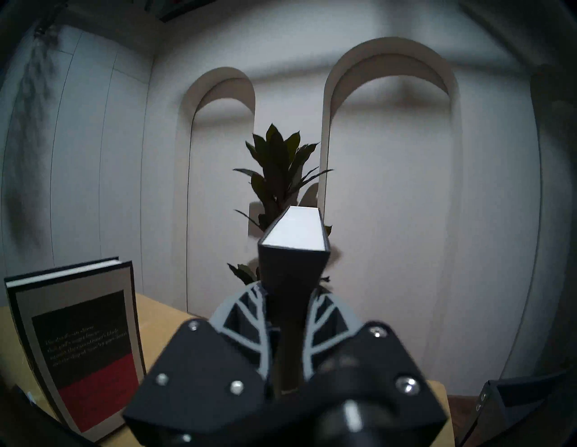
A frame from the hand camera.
Query: How far away from the viewer does the point at <168, 270> sit?
A. 1.9 m B. 1.3 m C. 2.8 m D. 4.0 m
Result: A.
Query: How far away from the viewer does the point at <144, 270> sit?
A. 2.0 m B. 3.7 m
Result: A.
Query: How far away from the viewer does the point at <465, 151> sit?
A. 1.0 m B. 1.7 m C. 4.6 m D. 2.8 m
Result: A.
Query: How far away from the viewer does the point at <356, 204> sit?
A. 5.8 m B. 3.7 m C. 1.5 m D. 2.3 m
Result: C.
Query: How far away from the viewer does the point at <213, 272> sit?
A. 1.1 m B. 0.4 m C. 0.6 m D. 1.9 m
Result: D.
